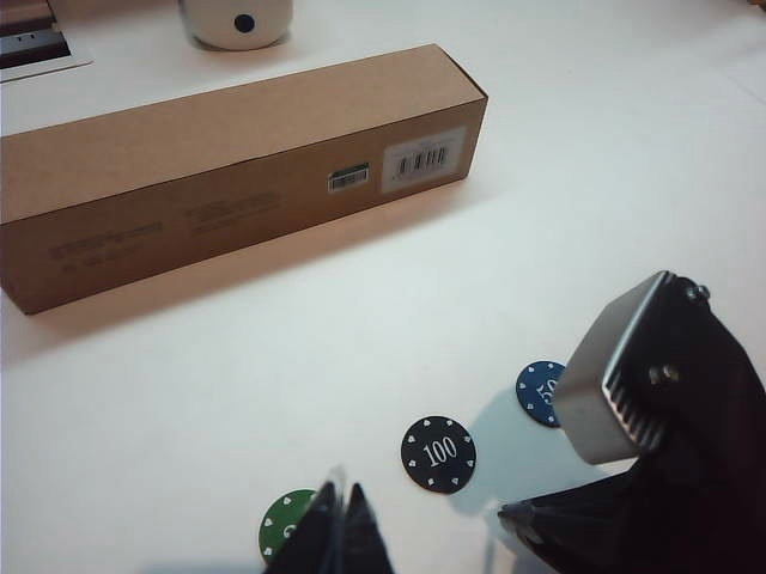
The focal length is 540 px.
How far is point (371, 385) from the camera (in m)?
0.297
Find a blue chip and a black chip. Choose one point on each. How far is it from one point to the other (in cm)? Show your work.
Blue chip: pixel (539, 390), depth ≈ 30.4 cm
Black chip: pixel (438, 455), depth ≈ 27.8 cm
Offset in the image plane ≈ 6.5 cm
Depth offset = 30.4 − 27.8 = 2.6 cm
Straight-line distance = √(offset in the image plane² + depth offset²) = √(6.5² + 2.6²) = 7.0 cm
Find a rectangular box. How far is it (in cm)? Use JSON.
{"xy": [226, 166], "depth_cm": 29.0}
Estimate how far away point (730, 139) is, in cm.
45.2
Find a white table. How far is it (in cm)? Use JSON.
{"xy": [622, 154], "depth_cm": 42.8}
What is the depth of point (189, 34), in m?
0.462
